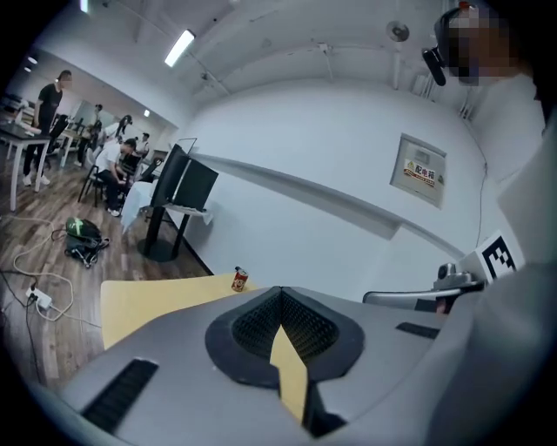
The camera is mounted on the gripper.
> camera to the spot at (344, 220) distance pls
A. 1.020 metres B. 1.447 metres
A. 1.020 metres
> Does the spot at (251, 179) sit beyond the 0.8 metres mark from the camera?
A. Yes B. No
A. Yes
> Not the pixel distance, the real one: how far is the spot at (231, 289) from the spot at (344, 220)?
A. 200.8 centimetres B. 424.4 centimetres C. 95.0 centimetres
C. 95.0 centimetres
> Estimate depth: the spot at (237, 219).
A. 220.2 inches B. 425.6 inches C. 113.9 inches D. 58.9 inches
D. 58.9 inches
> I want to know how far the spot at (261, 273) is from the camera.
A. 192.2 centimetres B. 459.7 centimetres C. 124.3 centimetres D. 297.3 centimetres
C. 124.3 centimetres
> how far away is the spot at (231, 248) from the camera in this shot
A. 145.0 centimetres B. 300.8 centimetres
A. 145.0 centimetres
